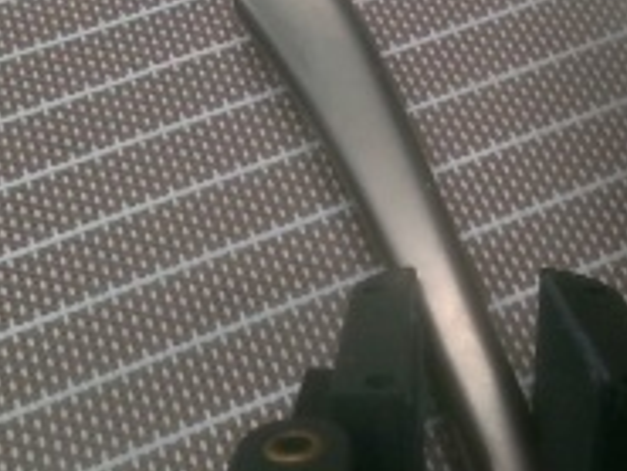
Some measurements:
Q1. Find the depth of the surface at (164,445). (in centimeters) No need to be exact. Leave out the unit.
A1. 11

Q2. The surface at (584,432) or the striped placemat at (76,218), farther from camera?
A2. striped placemat at (76,218)

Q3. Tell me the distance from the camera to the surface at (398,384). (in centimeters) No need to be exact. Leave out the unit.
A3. 7

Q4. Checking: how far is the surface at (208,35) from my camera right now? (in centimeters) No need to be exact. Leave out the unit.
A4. 14

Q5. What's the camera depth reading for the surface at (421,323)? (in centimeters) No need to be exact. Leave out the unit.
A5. 9

